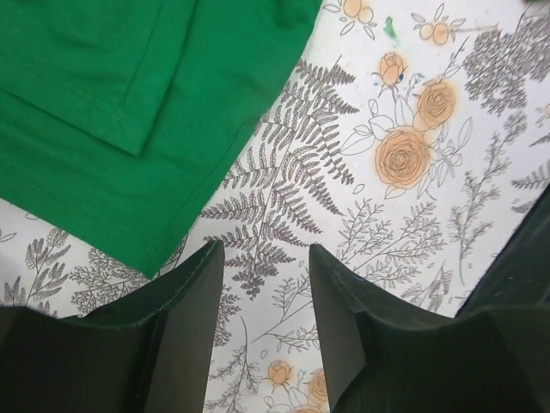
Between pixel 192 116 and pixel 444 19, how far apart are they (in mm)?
168

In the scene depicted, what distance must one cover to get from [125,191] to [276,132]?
0.095 metres

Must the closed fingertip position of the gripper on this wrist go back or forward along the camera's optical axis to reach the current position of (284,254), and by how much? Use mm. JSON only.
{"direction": "forward", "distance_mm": 75}

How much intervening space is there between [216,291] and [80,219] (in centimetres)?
10.8

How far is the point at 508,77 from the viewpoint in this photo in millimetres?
225

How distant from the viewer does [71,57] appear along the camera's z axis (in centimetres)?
17.4

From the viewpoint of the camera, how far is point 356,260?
9.23 inches

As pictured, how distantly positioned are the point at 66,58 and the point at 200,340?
16.2 centimetres

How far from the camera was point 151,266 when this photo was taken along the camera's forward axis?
20.4cm

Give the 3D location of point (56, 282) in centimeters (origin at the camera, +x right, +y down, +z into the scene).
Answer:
(-12.8, 4.4, 20.2)

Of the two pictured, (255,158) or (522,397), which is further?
(255,158)

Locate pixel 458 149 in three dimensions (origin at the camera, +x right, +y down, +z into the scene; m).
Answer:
(0.131, -0.041, 0.230)

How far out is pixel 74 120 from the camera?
0.592 feet

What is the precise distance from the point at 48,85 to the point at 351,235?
0.653 feet

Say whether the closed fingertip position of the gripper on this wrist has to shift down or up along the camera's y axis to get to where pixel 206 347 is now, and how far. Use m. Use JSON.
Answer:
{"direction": "down", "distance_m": 0.030}

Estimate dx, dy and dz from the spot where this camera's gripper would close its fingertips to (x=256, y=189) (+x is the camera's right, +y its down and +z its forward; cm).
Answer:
(-0.6, -3.0, 6.2)

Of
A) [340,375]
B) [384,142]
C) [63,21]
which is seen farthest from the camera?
[384,142]

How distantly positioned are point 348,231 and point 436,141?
0.278ft

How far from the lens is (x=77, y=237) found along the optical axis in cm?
19.6

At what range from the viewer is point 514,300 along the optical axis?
27.0cm

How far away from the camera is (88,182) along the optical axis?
190 millimetres

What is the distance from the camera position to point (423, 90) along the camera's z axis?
216mm

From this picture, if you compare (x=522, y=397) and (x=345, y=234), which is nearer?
(x=522, y=397)

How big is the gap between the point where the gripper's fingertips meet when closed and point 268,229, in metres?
0.069

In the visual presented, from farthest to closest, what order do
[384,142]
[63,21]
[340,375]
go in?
[384,142] → [63,21] → [340,375]

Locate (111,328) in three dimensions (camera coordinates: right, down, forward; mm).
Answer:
(-22, 16, 46)

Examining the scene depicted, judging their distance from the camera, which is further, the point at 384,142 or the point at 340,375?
the point at 384,142
